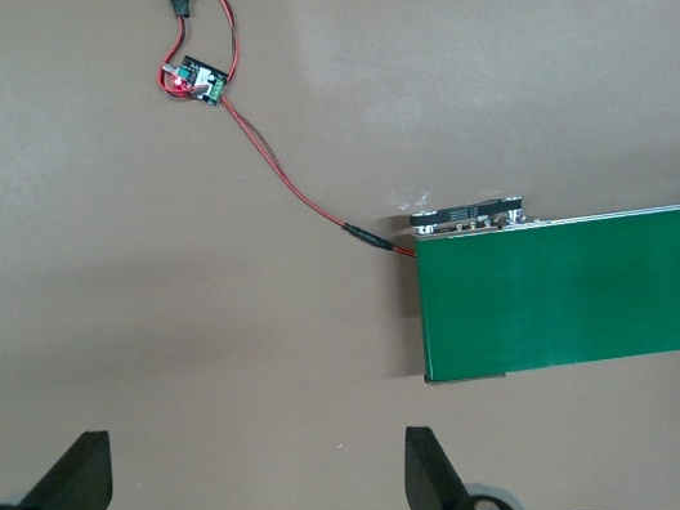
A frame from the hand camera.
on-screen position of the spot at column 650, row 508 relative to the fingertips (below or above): below
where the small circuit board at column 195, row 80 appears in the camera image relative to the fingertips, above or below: above
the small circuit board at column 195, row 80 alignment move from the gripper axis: left: 91 millimetres / up: 208 millimetres
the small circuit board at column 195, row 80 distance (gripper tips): 435 millimetres
